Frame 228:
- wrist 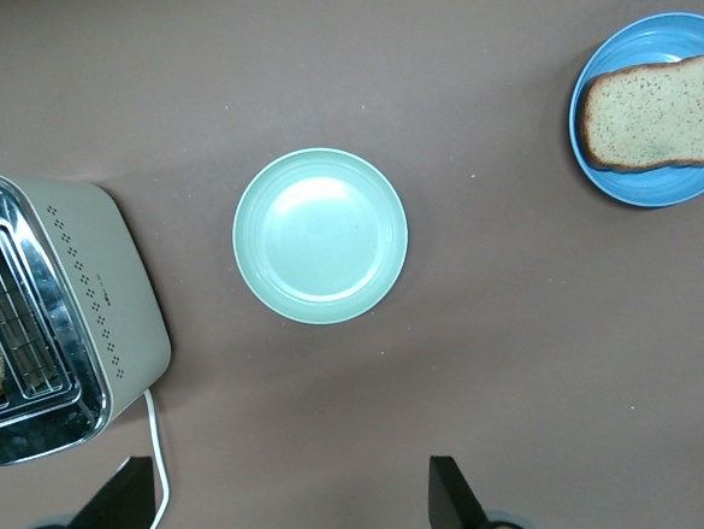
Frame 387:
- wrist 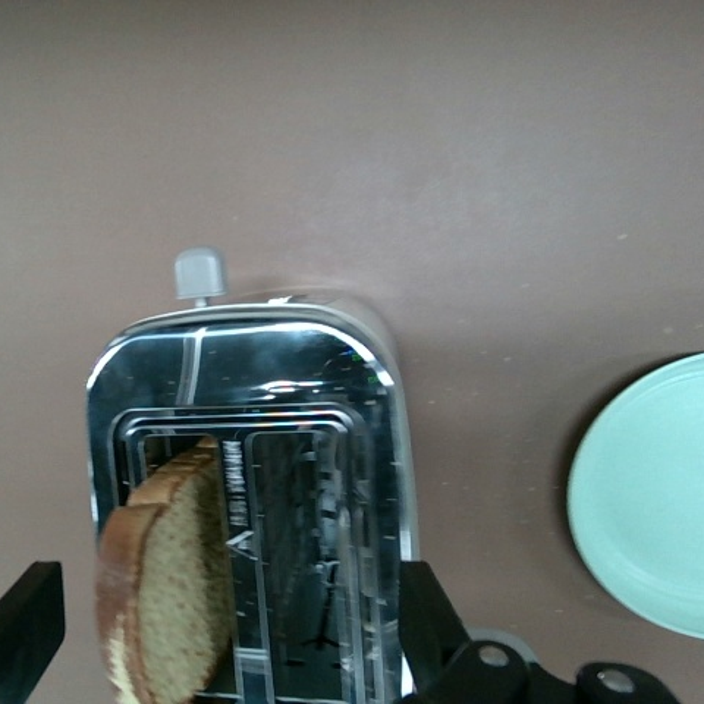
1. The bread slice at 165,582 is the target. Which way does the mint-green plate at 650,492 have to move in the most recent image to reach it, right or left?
left
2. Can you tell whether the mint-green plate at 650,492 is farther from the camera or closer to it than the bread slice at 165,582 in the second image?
farther
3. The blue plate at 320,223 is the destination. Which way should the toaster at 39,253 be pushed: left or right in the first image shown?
right
